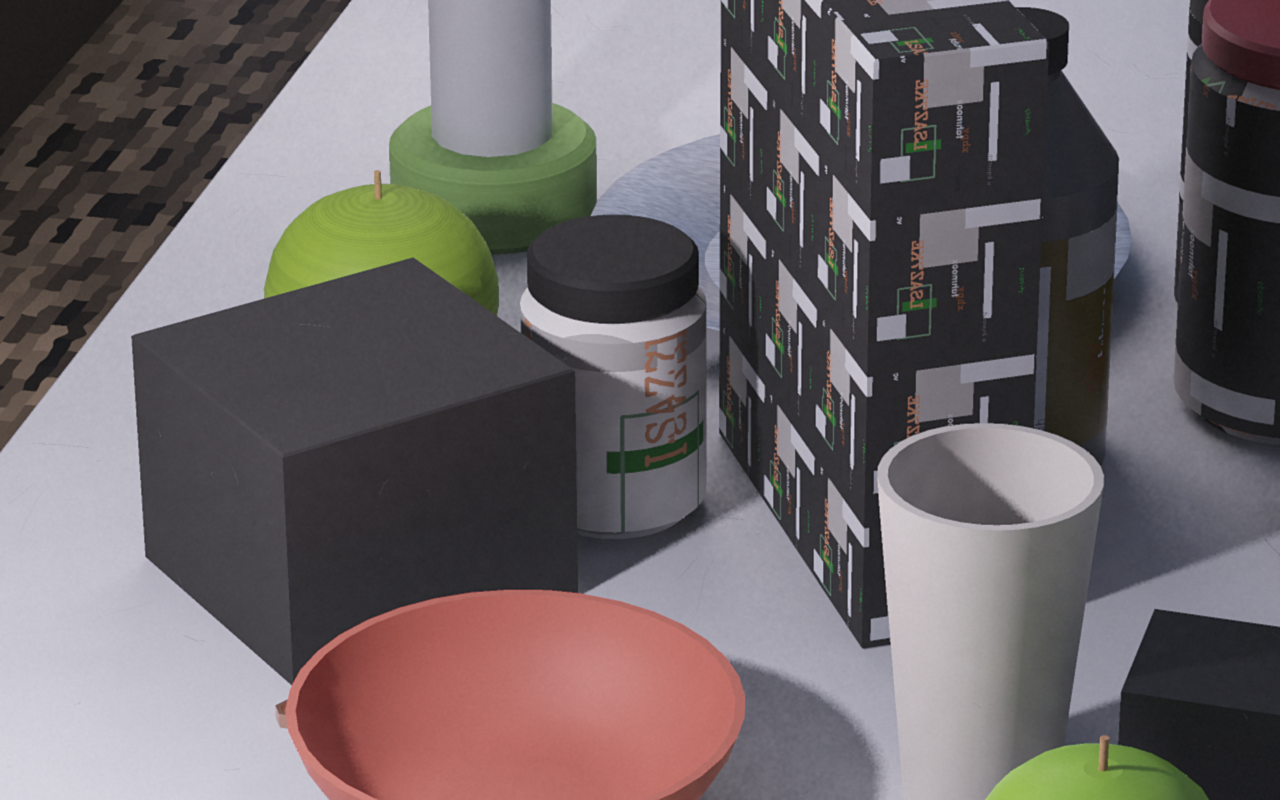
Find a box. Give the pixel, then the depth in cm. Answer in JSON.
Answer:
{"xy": [872, 253], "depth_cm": 138.2}

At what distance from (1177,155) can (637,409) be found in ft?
1.267

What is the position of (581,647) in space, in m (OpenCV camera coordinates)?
(-0.018, 0.077, 1.399)

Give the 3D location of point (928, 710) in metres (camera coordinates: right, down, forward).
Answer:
(0.085, 0.092, 1.332)

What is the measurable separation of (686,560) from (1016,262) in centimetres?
17.3

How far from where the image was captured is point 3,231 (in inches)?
124.43

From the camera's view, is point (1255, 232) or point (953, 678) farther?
point (1255, 232)

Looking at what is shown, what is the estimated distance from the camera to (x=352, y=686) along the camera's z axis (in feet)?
4.517

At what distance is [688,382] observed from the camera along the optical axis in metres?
1.493

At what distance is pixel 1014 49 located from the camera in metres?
1.365

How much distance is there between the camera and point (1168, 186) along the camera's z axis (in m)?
1.764

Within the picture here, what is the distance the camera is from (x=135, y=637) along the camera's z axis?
4.778 ft

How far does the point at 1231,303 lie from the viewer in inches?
60.97

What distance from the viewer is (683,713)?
137.3 cm

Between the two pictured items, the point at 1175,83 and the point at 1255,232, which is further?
the point at 1175,83

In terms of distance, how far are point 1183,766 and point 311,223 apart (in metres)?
0.403

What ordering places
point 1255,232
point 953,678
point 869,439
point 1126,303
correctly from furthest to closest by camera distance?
1. point 1126,303
2. point 1255,232
3. point 869,439
4. point 953,678

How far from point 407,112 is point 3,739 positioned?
49.6 centimetres
